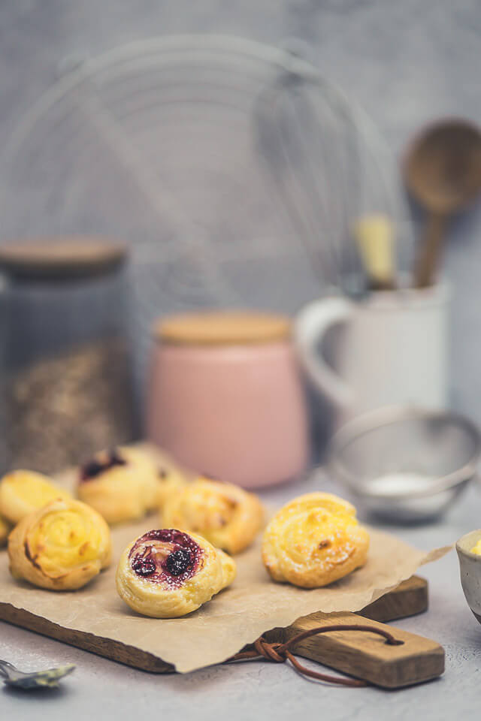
depth to the baking utensil near <324, 170> (inches)	43
the wooden jar lid near <223, 329> real-world length (inches)	4
farther target (the pink ceramic jar near <229, 396>, the leather cord loop near <288, 655>)	pink ceramic jar
the pink ceramic jar near <229, 396> width (real) (inches)	5
